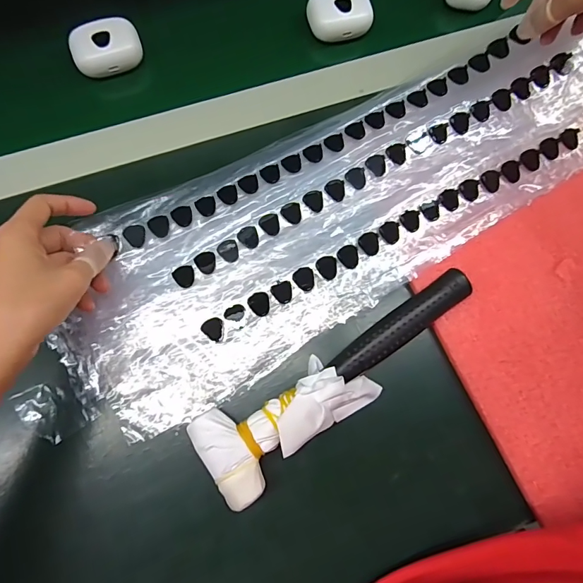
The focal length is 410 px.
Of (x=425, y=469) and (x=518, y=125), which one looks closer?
(x=425, y=469)

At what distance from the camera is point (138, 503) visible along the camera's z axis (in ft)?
0.923

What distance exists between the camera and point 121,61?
0.349m

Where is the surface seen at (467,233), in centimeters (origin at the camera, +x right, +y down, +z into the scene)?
(13.7, -4.6, 32.0)

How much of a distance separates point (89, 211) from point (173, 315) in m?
0.098

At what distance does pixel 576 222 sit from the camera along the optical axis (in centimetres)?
32.6

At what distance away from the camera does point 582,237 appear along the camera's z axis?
32.5 cm

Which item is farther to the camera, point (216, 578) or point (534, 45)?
point (534, 45)

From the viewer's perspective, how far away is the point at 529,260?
32.2cm

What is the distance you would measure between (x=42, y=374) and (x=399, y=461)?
0.259 meters

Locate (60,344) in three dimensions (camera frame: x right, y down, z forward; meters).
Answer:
(-0.167, 0.037, 0.296)

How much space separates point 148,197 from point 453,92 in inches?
10.37

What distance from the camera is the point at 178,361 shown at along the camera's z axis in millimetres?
297

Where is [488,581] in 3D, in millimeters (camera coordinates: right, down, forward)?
(98, 143, 216)

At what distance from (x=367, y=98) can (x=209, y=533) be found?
1.159ft

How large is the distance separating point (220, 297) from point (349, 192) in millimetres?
130

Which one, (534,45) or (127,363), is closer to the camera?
(127,363)

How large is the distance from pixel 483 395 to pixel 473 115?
21.9cm

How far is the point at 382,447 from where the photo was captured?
29.8cm

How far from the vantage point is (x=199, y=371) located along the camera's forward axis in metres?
0.296

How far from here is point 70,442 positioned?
0.286 metres
